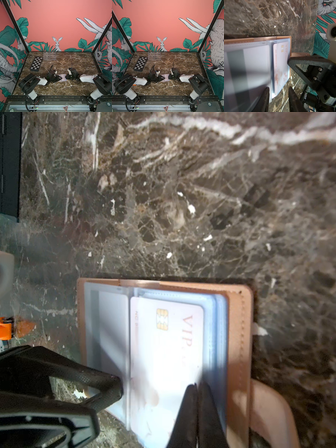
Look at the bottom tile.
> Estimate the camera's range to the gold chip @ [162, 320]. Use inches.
4.3 inches
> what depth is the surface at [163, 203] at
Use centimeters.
12.3 centimeters
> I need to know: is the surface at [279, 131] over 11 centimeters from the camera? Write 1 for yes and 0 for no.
0
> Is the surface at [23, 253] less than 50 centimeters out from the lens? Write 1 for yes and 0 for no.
1
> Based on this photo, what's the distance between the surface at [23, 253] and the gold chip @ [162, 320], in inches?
12.7 inches
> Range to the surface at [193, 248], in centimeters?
10.7 centimeters
